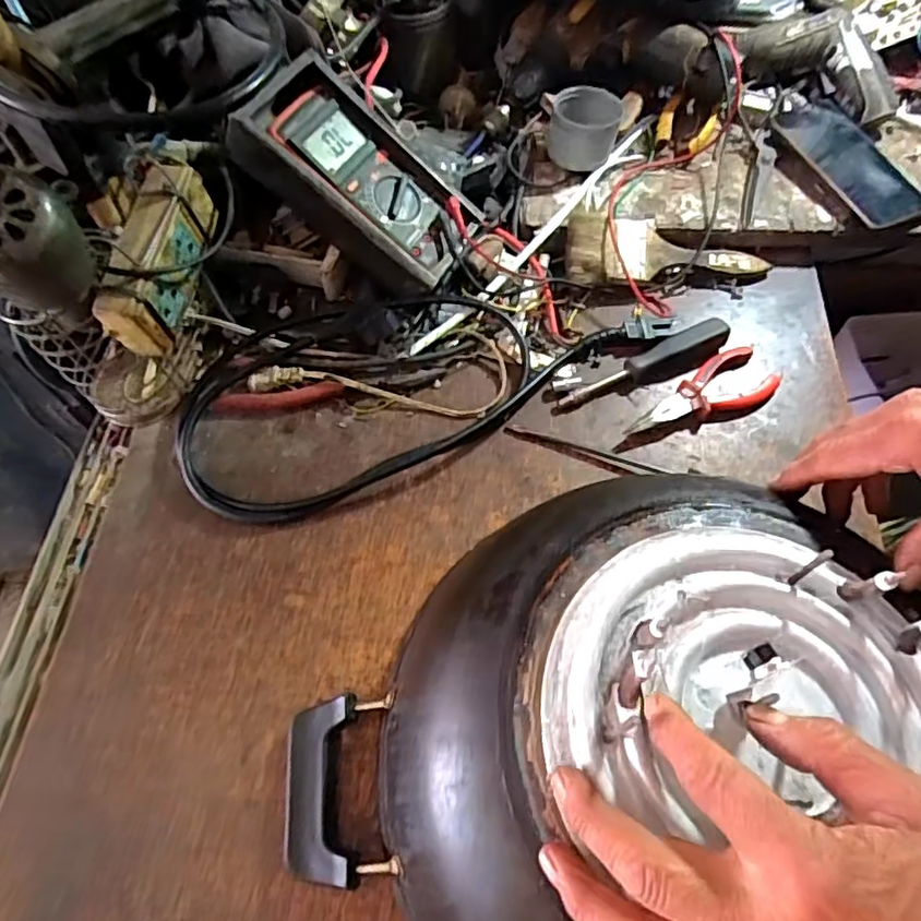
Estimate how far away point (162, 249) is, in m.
0.45
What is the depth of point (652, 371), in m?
0.55
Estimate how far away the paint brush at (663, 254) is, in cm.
60.6
